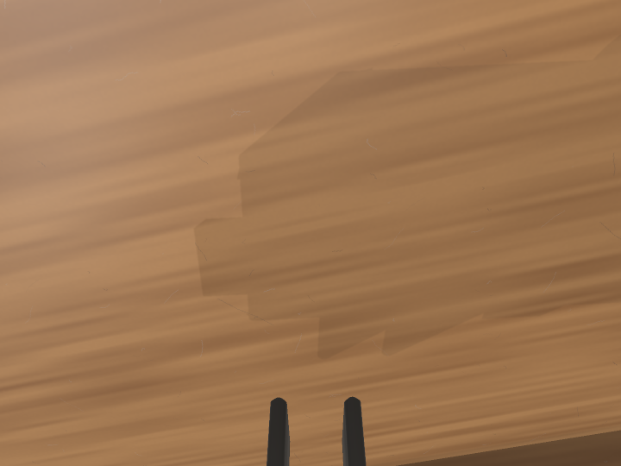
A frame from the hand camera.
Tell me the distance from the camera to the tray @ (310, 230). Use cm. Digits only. 10.9
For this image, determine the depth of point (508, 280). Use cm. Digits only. 12.0
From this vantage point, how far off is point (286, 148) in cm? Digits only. 9.7
